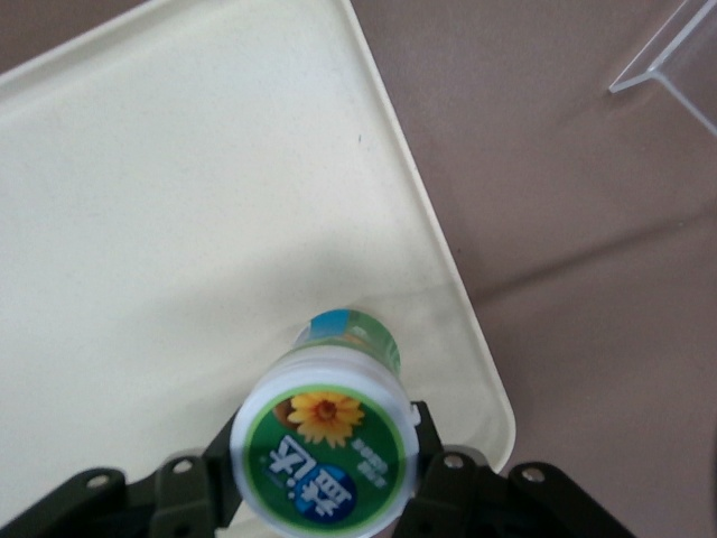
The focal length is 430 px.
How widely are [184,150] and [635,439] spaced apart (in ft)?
0.864

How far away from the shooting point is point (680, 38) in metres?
0.185

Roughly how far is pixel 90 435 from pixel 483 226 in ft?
0.758

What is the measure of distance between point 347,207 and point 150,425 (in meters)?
0.154

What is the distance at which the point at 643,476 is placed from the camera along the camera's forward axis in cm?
21.9

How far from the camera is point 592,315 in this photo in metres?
0.207

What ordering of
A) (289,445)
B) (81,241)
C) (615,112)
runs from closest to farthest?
(289,445) → (615,112) → (81,241)

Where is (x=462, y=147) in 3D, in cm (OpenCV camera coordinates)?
(4.5, -5.6, 19.7)

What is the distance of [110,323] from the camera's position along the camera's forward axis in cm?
21.8

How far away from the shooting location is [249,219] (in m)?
0.206

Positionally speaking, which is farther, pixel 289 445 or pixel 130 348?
pixel 130 348

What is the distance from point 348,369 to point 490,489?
0.046 metres

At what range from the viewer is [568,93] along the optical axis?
0.627ft

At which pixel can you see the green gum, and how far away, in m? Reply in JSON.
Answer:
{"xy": [326, 443], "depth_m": 0.121}

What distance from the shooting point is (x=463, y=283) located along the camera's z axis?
0.680 ft

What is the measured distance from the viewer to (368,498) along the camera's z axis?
4.82 inches

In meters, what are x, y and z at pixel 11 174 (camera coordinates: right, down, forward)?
(-0.171, -0.046, 0.208)
